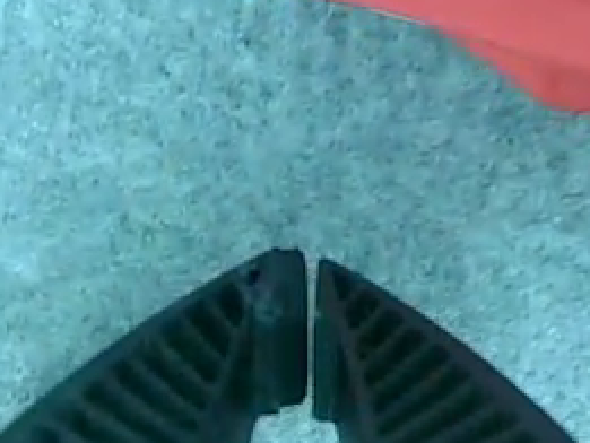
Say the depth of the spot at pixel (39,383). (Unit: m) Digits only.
0.265
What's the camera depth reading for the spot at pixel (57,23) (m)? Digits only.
0.225
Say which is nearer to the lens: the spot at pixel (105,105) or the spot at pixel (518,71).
spot at pixel (518,71)
